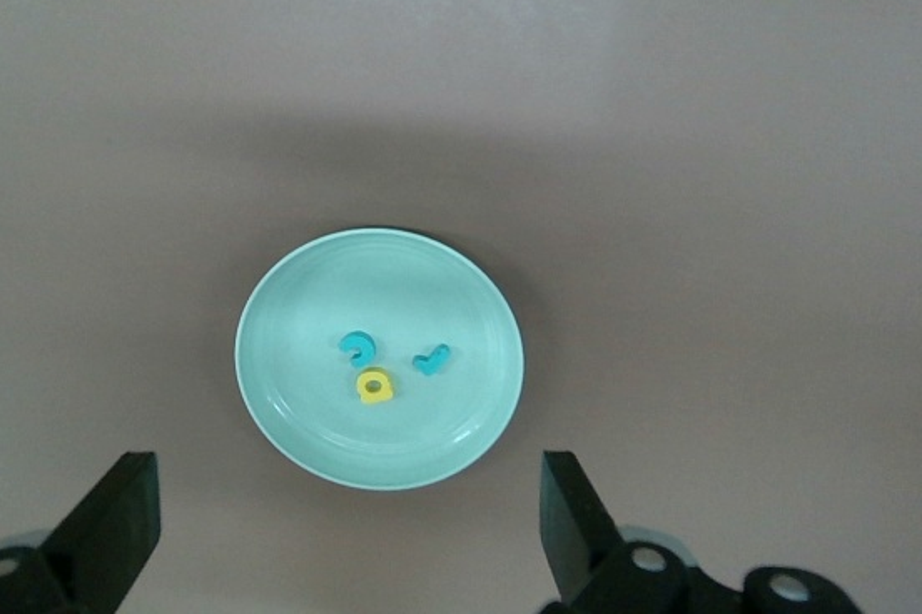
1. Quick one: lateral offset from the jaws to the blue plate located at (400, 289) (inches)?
Right by 0.6 in
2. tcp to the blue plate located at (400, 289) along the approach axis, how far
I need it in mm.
280 mm
